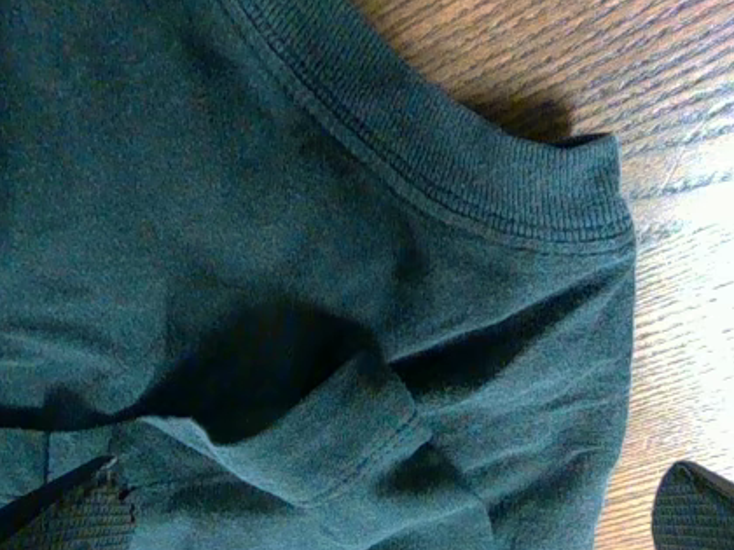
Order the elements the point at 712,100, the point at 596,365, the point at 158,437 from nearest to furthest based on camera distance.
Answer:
the point at 712,100 < the point at 596,365 < the point at 158,437

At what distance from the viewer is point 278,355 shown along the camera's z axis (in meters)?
0.16

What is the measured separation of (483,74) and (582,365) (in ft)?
0.25

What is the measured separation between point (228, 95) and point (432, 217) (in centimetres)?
5.5

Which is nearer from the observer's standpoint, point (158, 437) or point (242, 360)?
point (242, 360)

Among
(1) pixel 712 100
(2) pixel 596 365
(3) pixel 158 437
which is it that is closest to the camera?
(1) pixel 712 100

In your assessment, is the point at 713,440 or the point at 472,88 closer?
the point at 472,88

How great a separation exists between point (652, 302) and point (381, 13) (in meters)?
0.09

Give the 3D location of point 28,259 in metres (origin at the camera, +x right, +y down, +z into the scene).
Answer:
(-0.091, -0.004, 0.156)

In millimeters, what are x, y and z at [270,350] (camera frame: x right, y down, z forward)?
(-26, 21, 157)

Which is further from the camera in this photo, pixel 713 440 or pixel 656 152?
pixel 713 440

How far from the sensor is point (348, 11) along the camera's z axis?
123mm

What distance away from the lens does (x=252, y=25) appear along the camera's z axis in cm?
12.4

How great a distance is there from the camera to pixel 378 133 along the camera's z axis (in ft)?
0.42

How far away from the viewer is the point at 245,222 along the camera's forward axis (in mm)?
143

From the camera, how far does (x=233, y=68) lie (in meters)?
0.13

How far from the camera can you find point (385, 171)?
0.13 m

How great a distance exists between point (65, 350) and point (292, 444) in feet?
0.25

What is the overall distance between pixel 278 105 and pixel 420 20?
1.44 inches

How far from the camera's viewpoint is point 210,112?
13.5 centimetres

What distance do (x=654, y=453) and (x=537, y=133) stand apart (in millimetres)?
96

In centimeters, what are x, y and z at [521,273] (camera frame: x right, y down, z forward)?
(3.6, 0.0, 13.0)

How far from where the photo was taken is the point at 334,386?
0.15 m
